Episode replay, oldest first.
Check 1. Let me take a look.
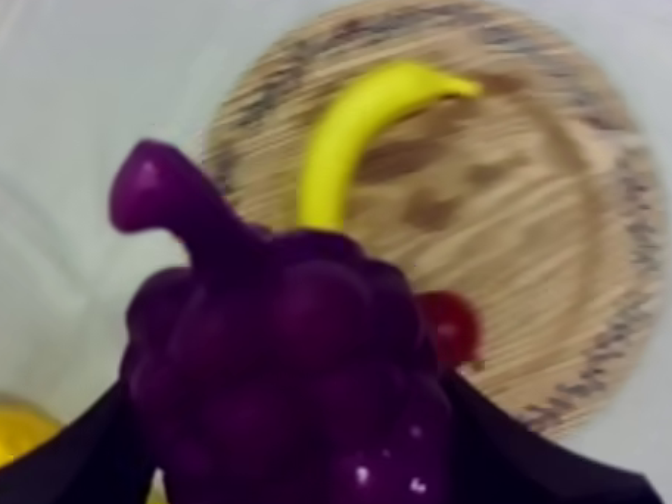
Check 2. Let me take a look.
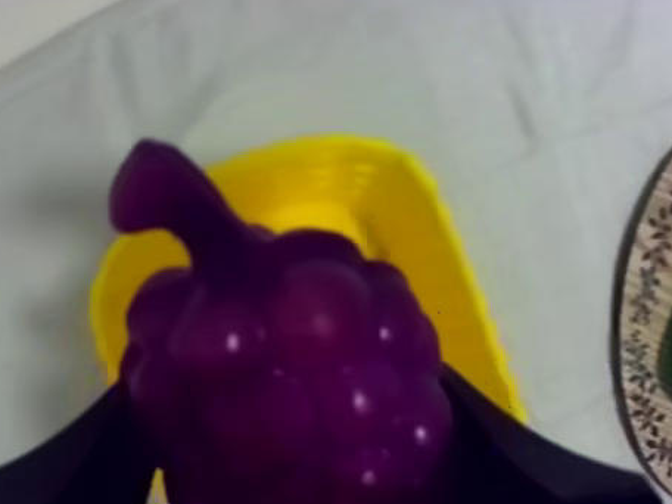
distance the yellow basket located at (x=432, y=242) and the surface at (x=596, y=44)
Between the yellow basket located at (x=432, y=242) and the surface at (x=596, y=44), the distance is 21.5 cm.
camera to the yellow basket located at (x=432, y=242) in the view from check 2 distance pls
The yellow basket located at (x=432, y=242) in the view from check 2 has a depth from the camera of 29.2 cm.
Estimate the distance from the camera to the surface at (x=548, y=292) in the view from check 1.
The estimated depth of the surface at (x=548, y=292) in the view from check 1 from the camera is 36.2 cm.
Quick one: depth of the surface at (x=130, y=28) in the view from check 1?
From where the picture was taken, the surface at (x=130, y=28) in the view from check 1 is about 39.6 cm away.
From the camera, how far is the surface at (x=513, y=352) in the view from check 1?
From the lens, the surface at (x=513, y=352) in the view from check 1 is about 36.5 cm away.
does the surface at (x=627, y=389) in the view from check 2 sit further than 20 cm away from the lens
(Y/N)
Y
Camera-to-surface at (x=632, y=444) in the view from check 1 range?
Along the camera's viewing axis, the surface at (x=632, y=444) in the view from check 1 is 35.7 cm out.
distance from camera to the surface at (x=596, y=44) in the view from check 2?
Along the camera's viewing axis, the surface at (x=596, y=44) in the view from check 2 is 36.4 cm out.
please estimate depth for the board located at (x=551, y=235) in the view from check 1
The board located at (x=551, y=235) in the view from check 1 appears at a camera distance of 36.2 cm.
